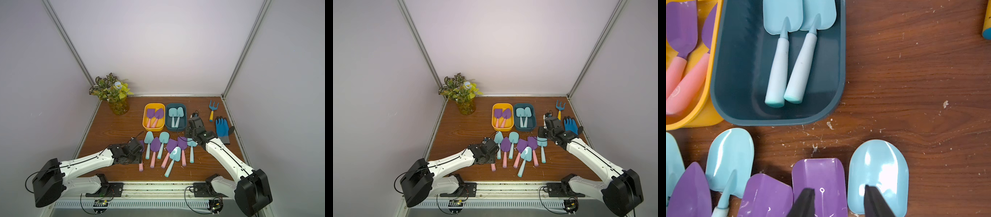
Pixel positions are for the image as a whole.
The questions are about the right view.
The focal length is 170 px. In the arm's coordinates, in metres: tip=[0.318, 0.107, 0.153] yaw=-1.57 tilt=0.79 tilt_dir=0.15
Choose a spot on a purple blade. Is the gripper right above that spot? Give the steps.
Purple blade: pixel (830, 177)
Where the gripper would land: (850, 178)
Offset right in the picture ≈ -0.025 m
Offset up in the picture ≈ 0.001 m
Picture right, in the arm's axes = (cos(yaw), sin(yaw)) = (cos(-1.57), sin(-1.57)) = (0.001, -1.000)
Picture up, in the arm's axes = (-sin(yaw), cos(yaw)) = (1.000, 0.001)
Move = offset right × picture right + offset up × picture up = -0.025 × (0.001, -1.000) + 0.001 × (1.000, 0.001) = (0.001, 0.025) m
Target = tip + move = (0.318, 0.107) + (0.001, 0.025) = (0.319, 0.132) m
Length of the move = √(0.001² + 0.025²) = 0.025 m
Lined up (within 0.02 m)? 0.025 ≥ 0.02, so no
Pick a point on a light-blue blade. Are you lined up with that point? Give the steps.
Light-blue blade: pixel (883, 164)
Where the gripper would land: (850, 178)
Offset right in the picture ≈ 0.042 m
Offset up in the picture ≈ 0.017 m
Picture right, in the arm's axes = (cos(yaw), sin(yaw)) = (cos(-1.57), sin(-1.57)) = (0.001, -1.000)
Picture up, in the arm's axes = (-sin(yaw), cos(yaw)) = (1.000, 0.001)
Move = offset right × picture right + offset up × picture up = 0.042 × (0.001, -1.000) + 0.017 × (1.000, 0.001) = (0.017, -0.042) m
Target = tip + move = (0.318, 0.107) + (0.017, -0.042) = (0.335, 0.065) m
Length of the move = √(0.017² + (-0.042)²) = 0.045 m
Lined up (within 0.02 m)? 0.045 ≥ 0.02, so no
